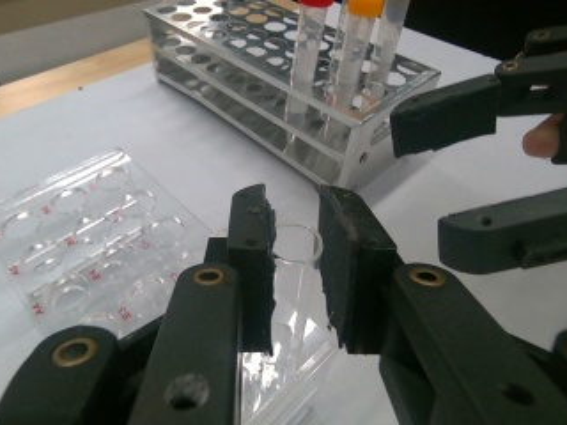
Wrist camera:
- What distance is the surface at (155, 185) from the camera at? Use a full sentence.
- The surface at (155, 185) has a depth from the camera of 192 millimetres.
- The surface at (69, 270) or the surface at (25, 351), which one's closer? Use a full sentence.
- Of the surface at (25, 351) and the surface at (69, 270), the one in front from the camera's view is the surface at (69, 270).
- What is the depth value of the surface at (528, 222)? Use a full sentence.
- The surface at (528, 222) has a depth from the camera of 105 millimetres.
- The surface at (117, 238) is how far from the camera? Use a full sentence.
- As far as I can tell, the surface at (117, 238) is 169 millimetres from the camera.
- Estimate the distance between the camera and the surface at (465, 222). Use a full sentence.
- The camera sees the surface at (465, 222) at a depth of 111 millimetres.
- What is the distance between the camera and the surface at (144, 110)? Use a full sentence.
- As far as I can tell, the surface at (144, 110) is 357 millimetres from the camera.
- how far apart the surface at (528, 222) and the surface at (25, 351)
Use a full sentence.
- The distance separating the surface at (528, 222) and the surface at (25, 351) is roughly 234 millimetres.
